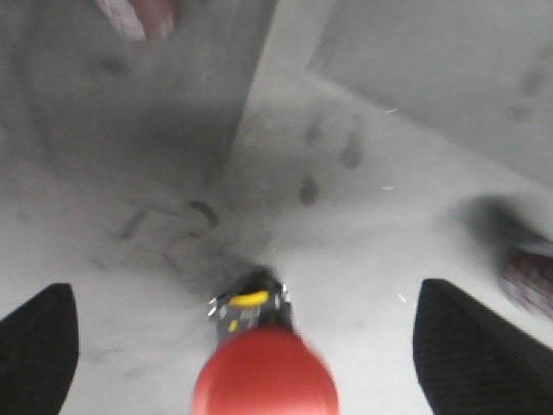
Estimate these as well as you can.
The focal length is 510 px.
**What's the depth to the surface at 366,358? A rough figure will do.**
It's about 22 centimeters away.

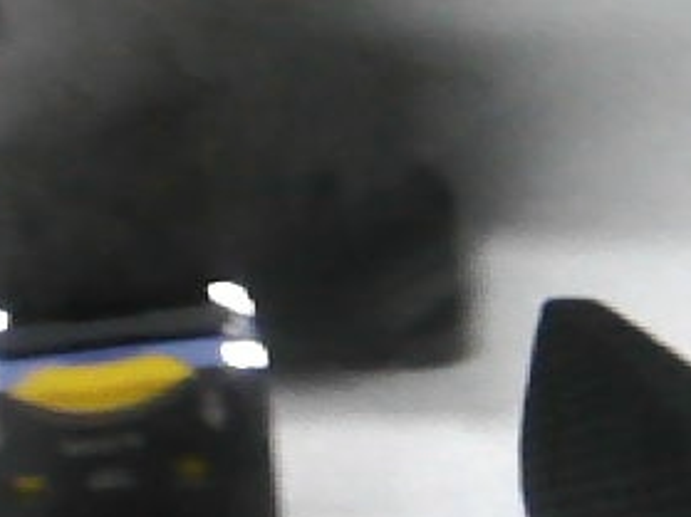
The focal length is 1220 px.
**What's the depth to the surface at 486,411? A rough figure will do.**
It's about 15 centimeters away.

